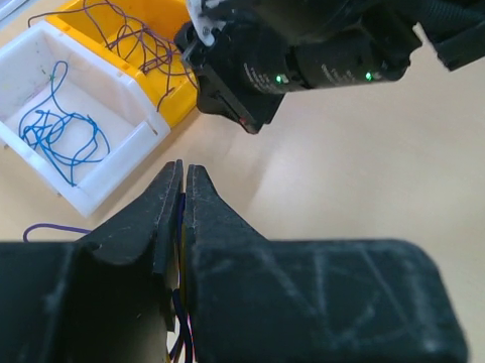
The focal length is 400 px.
The yellow bin @ (142,1) lies at roughly 480mm from the camera.
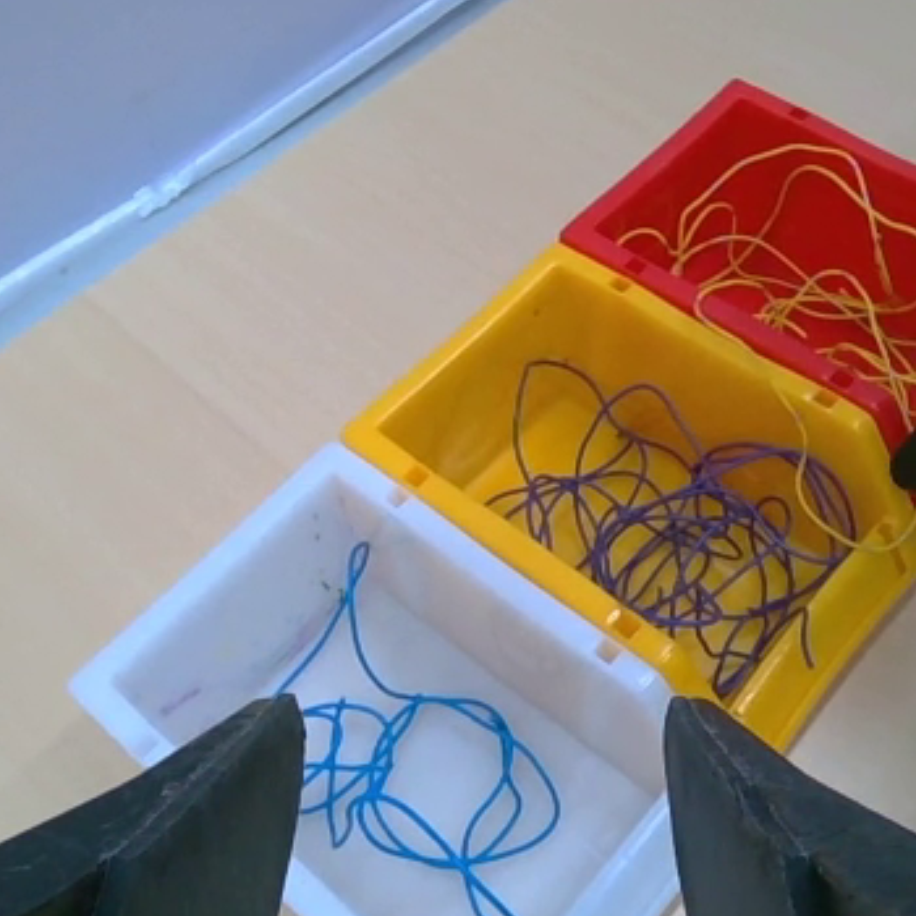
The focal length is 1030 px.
The yellow bin lies at roughly 382mm from the camera.
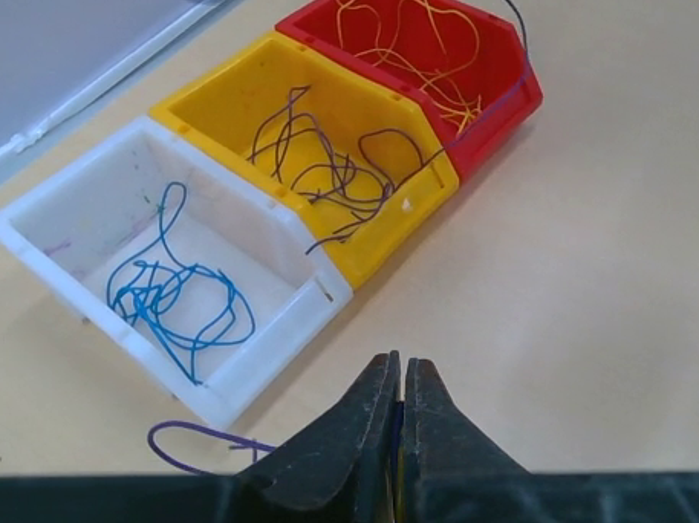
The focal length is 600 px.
The yellow bin @ (233,113) lies at roughly 443mm from the camera.
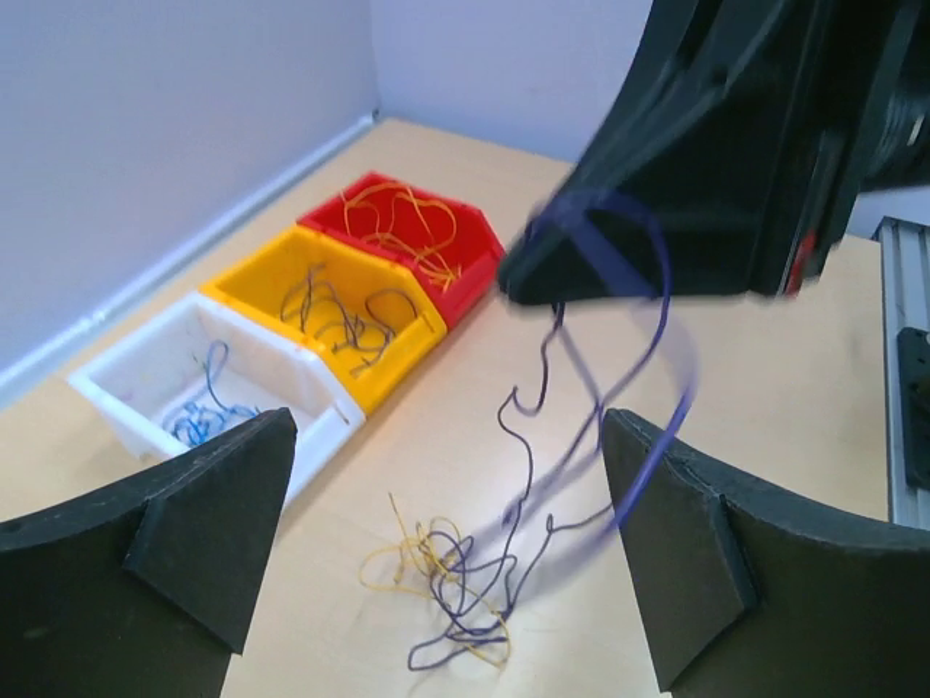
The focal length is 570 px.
The yellow bin @ (337,298) lies at roughly 569mm from the camera.
